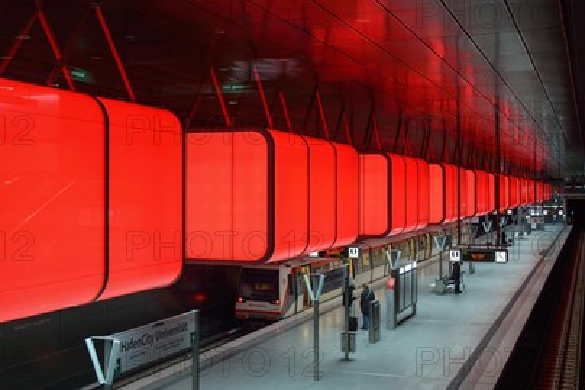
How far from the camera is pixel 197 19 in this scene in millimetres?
6251

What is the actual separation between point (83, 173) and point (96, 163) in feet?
0.38

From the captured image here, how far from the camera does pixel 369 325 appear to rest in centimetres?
1571

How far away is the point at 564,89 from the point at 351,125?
570cm

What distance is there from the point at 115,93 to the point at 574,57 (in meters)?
7.00

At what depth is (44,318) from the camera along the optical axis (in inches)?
663

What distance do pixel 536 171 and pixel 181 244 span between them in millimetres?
41349

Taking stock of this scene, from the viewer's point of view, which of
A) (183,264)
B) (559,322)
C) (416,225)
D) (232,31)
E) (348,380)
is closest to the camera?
(183,264)

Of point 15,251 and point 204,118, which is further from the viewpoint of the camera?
point 204,118

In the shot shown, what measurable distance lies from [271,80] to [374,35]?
3.24m

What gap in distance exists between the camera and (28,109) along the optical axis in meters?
3.01

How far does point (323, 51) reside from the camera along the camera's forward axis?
772 centimetres

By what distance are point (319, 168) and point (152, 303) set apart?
54.2 ft

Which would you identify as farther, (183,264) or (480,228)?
(480,228)

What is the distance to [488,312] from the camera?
783 inches

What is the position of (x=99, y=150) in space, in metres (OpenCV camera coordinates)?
(-0.93, -0.22, 3.49)

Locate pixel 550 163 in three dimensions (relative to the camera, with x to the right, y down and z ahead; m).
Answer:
(12.34, -1.53, 35.50)

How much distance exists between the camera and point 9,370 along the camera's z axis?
15.7 meters

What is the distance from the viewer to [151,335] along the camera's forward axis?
6158 mm

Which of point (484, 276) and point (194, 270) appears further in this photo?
point (484, 276)

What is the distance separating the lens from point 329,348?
1530 centimetres

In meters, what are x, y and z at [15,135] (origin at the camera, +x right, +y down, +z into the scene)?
(-1.12, -0.24, 2.92)

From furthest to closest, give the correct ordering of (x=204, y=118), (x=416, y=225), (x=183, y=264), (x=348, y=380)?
(x=204, y=118), (x=348, y=380), (x=416, y=225), (x=183, y=264)
